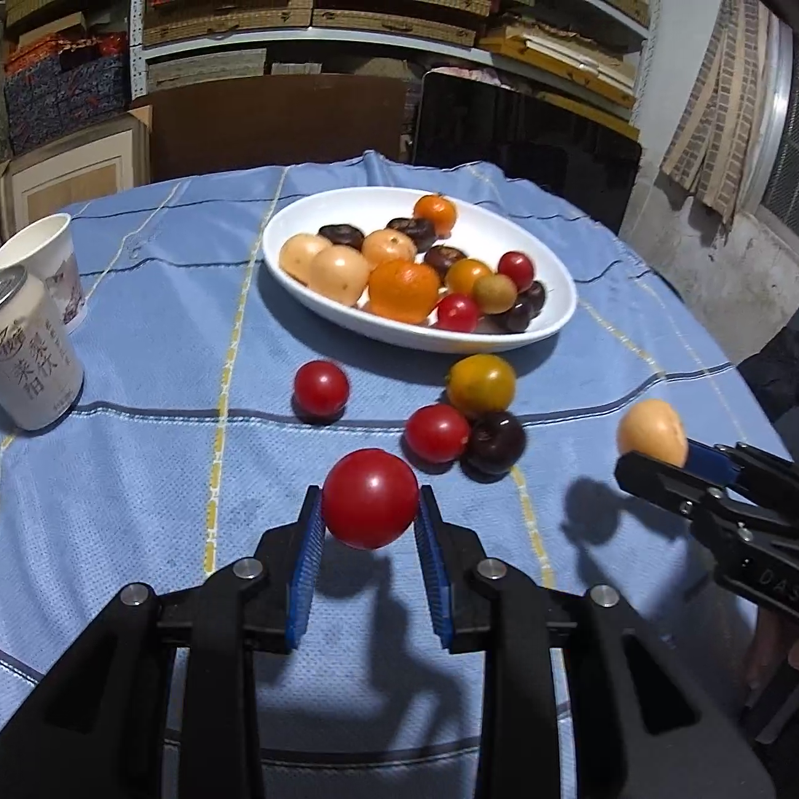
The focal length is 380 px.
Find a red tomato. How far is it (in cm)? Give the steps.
Pixel: (372, 489)
Edge pixels: (369, 448), (369, 549)
Span in pixels = 549 − 448 = 101 px
Actual span ≈ 3.0 cm
Depth = focal length × actual span ÷ span in pixels = 380 × 3.0 ÷ 101 = 11.3 cm
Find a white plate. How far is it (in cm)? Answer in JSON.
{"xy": [481, 234], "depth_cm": 35.0}
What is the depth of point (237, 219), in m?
0.35
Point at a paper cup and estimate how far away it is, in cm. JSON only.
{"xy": [61, 270], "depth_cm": 19.3}
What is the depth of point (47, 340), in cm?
15.2
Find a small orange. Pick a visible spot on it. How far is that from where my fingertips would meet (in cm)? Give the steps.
Where the fingertips would meet: pixel (367, 504), depth ≈ 13.1 cm
Small orange: pixel (402, 289), depth ≈ 22.0 cm
Forward = object depth − fingertip depth = 22.0 − 13.1 = 8.9 cm
Right of the fingertips ≈ 2.1 cm
Down from the fingertips ≈ -10.4 cm
Distance = √(forward² + right² + down²) = √(8.9² + 2.1² + (-10.4)²) = 13.8 cm
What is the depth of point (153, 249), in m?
0.30
